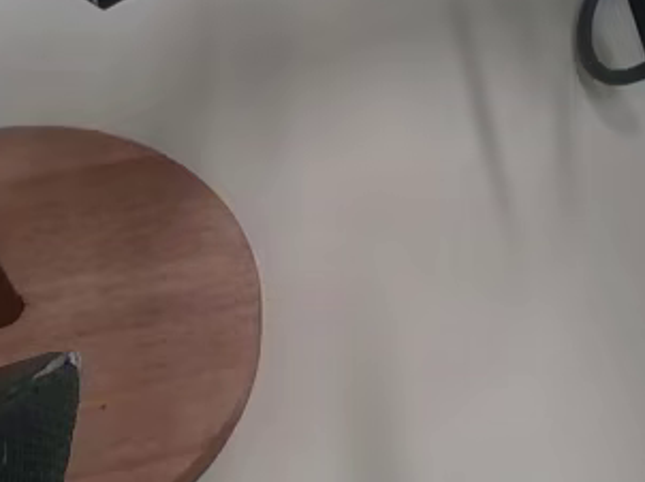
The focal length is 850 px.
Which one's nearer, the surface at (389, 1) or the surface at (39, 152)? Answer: the surface at (39, 152)
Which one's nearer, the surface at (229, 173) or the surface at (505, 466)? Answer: the surface at (505, 466)
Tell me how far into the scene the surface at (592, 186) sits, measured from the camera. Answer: ~28.2 cm
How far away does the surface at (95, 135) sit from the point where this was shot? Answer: ~27.4 cm
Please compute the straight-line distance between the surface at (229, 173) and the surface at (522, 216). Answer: ~9.5 cm
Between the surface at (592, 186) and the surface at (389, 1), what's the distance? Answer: ~11.1 cm
